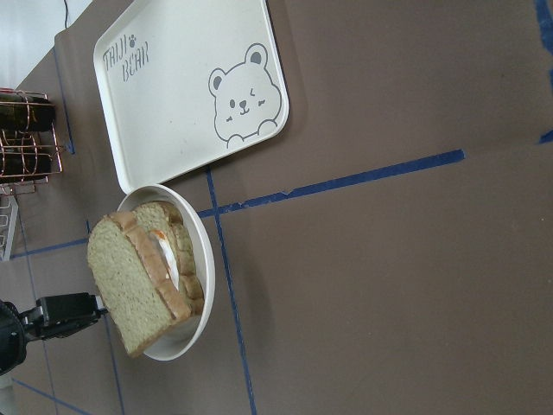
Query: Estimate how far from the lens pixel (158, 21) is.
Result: 0.571 m
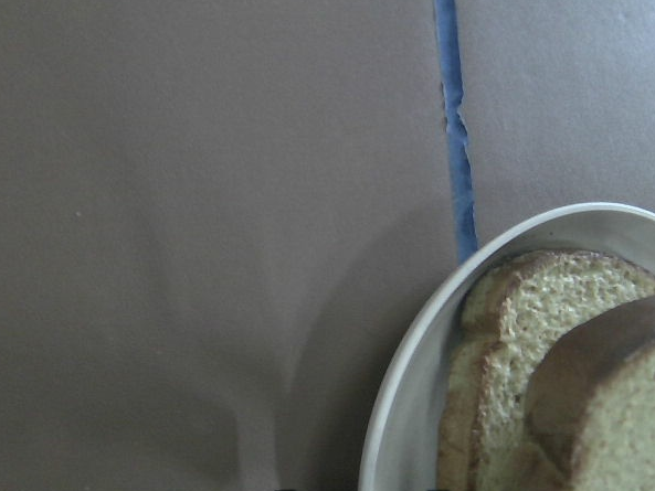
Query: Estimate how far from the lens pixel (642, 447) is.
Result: 0.137 m
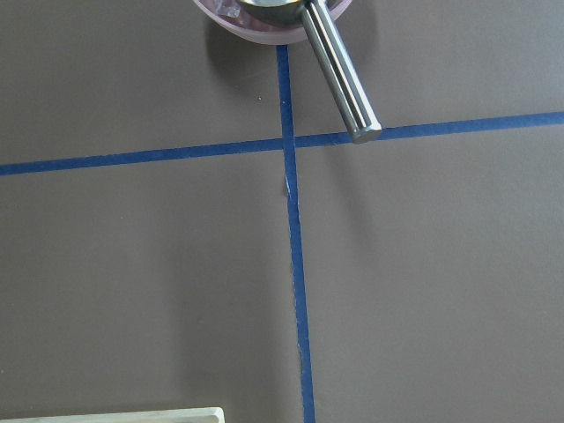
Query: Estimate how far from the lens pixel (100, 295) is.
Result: 0.373 m
